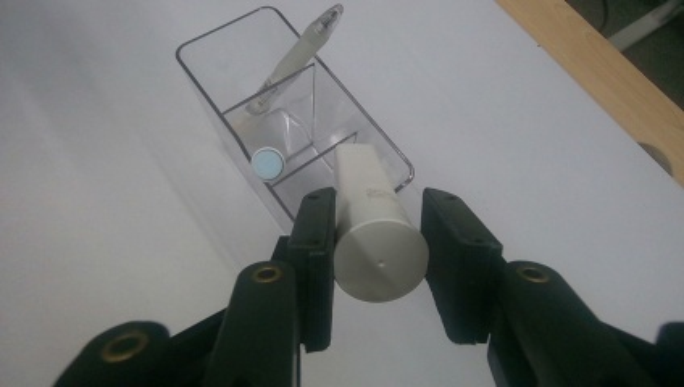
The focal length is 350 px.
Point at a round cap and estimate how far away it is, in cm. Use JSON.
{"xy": [266, 157], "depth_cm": 12.3}
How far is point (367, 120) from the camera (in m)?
0.181
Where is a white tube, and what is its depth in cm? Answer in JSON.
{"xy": [368, 281], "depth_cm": 8.7}
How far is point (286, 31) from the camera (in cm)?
19.6
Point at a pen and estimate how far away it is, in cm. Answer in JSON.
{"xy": [320, 29], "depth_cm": 16.8}
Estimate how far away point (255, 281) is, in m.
0.067
